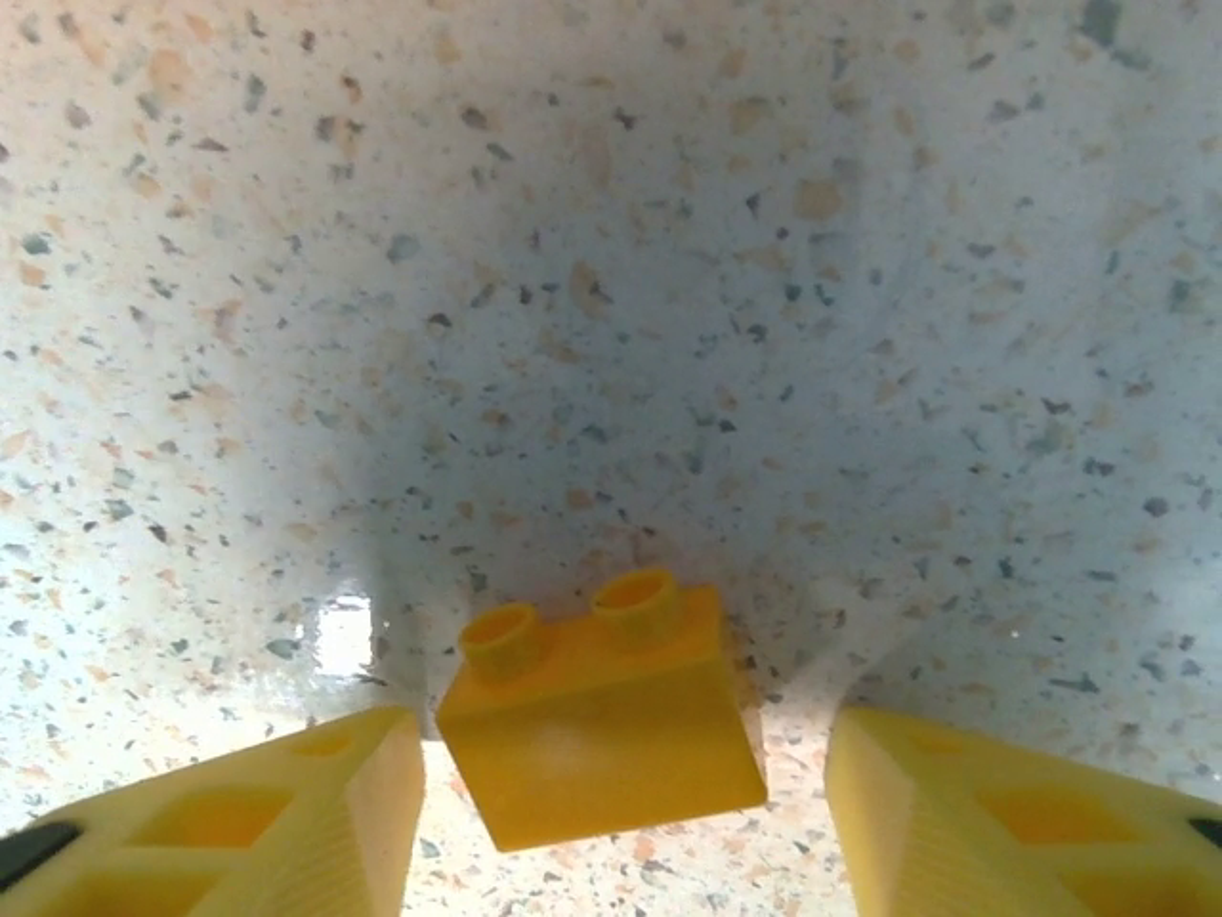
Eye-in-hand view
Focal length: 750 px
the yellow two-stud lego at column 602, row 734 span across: 0.032 m
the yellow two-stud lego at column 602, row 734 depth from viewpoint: 0.078 m
